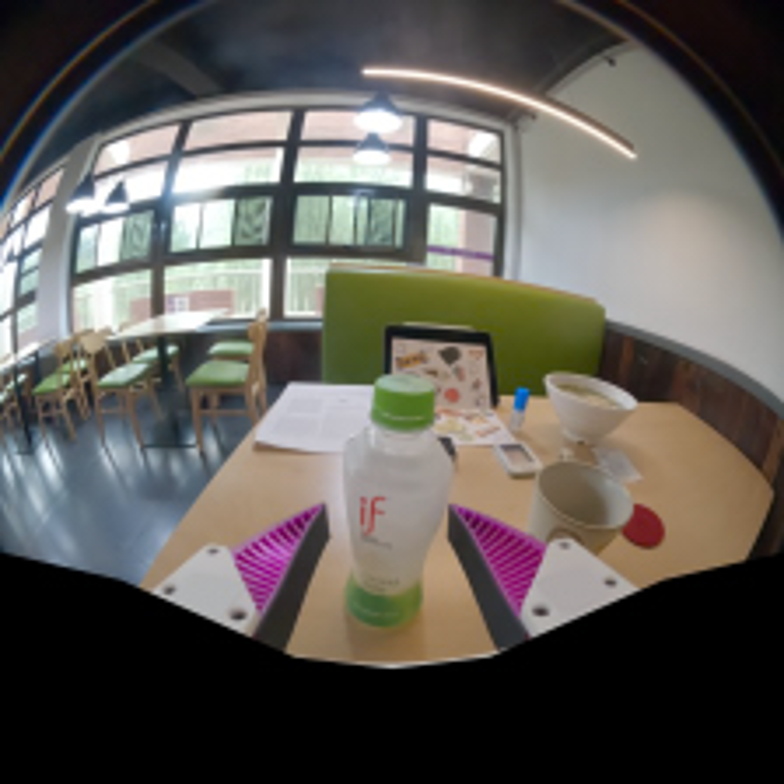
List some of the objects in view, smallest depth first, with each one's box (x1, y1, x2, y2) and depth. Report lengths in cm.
1. plastic bottle: [343, 374, 455, 626], 14.2 cm
2. beige cup: [528, 462, 634, 553], 27.5 cm
3. white bowl: [546, 371, 637, 444], 44.4 cm
4. plastic bottle: [508, 388, 528, 434], 53.7 cm
5. white paper sheet: [256, 382, 374, 452], 54.7 cm
6. black tablet: [385, 322, 497, 410], 67.3 cm
7. green booth seat: [322, 266, 606, 396], 122.3 cm
8. wooden chair: [186, 322, 266, 452], 157.0 cm
9. black pendant lamp: [354, 133, 388, 164], 185.5 cm
10. wooden chair: [206, 308, 270, 360], 227.9 cm

